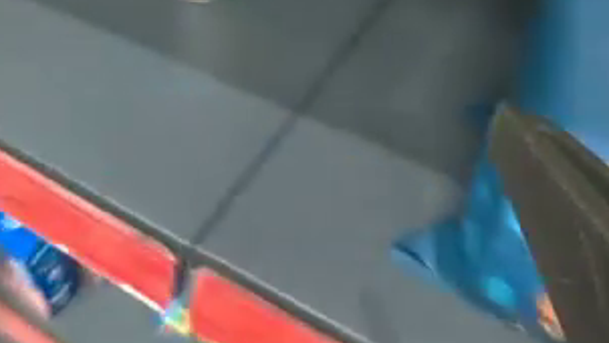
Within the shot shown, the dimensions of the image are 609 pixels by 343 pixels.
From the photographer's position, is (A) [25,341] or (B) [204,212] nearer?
(B) [204,212]

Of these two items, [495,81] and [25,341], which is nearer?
[495,81]

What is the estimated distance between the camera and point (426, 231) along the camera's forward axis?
1.255 ft

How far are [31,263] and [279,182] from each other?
41.6 cm

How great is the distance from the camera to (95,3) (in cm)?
51.0

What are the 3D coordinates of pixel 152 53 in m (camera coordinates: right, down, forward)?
(-0.112, -0.087, 0.477)

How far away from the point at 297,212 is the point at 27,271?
17.29 inches

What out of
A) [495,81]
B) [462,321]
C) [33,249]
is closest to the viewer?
[462,321]

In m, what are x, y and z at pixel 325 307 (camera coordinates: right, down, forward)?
(0.009, 0.071, 0.360)

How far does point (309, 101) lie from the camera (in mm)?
455

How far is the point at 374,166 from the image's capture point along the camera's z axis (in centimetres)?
42.4

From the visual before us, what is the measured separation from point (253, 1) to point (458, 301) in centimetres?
27.8

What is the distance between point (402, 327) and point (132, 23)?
11.79 inches

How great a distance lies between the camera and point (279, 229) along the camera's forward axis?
0.390 m

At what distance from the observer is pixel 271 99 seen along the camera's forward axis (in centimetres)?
45.4

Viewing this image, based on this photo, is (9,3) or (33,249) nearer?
(9,3)

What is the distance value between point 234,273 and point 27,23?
0.905ft

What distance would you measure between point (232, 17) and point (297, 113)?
0.365 ft

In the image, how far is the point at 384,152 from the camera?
431 millimetres

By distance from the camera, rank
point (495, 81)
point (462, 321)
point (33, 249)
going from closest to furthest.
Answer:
point (462, 321), point (495, 81), point (33, 249)

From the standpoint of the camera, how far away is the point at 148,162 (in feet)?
1.356

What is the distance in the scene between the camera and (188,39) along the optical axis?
1.604ft

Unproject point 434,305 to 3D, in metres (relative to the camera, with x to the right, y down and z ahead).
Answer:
(0.065, 0.069, 0.368)
